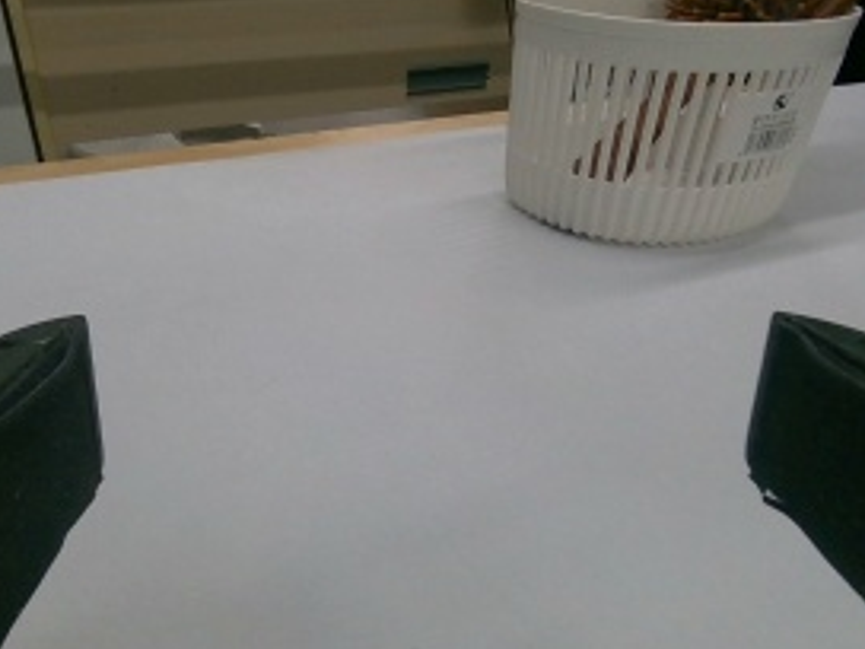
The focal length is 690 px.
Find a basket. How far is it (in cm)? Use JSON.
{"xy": [663, 106], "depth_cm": 29.2}
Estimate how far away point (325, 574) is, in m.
0.17
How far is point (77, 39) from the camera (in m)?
1.29
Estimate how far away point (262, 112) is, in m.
1.50
